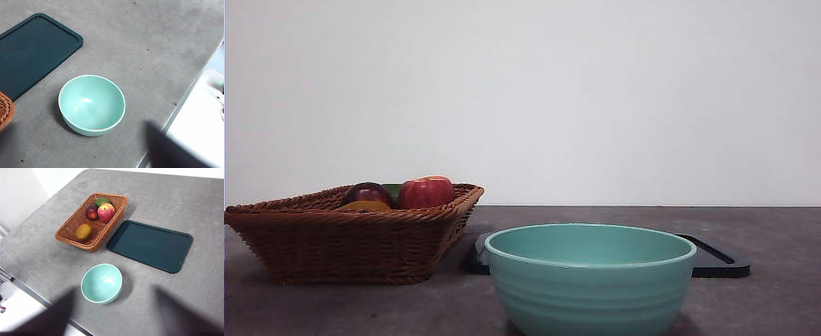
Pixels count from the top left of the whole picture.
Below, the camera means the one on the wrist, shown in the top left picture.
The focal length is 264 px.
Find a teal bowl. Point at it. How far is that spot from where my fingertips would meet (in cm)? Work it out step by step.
Where the fingertips would meet: at (82, 128), depth ≈ 12.3 cm
Teal bowl: at (92, 105), depth ≈ 52.0 cm
Ahead = object depth - fingertip depth = 52.0 - 12.3 = 39.7 cm
Right of the fingertips ≈ 2.2 cm
Down from the fingertips ≈ 5.0 cm
Straight-line distance = √(ahead² + right² + down²) = √(39.7² + 2.2² + 5.0²) = 40.1 cm
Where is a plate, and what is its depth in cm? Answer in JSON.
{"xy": [21, 53], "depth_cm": 60.5}
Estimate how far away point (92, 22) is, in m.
0.712
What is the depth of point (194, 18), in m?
0.764
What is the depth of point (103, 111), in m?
0.510
